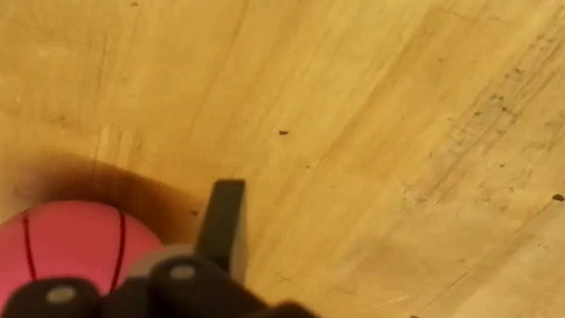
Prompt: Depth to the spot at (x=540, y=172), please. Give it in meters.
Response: 0.328 meters.

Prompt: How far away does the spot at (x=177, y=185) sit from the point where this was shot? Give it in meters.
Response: 0.377 meters.

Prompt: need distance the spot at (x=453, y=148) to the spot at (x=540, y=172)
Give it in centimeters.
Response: 4.5 centimeters.

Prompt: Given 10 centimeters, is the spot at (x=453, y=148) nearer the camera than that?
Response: Nope.

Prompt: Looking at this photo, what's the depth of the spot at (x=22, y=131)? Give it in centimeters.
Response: 35.8 centimeters.

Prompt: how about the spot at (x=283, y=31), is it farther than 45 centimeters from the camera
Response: Nope.

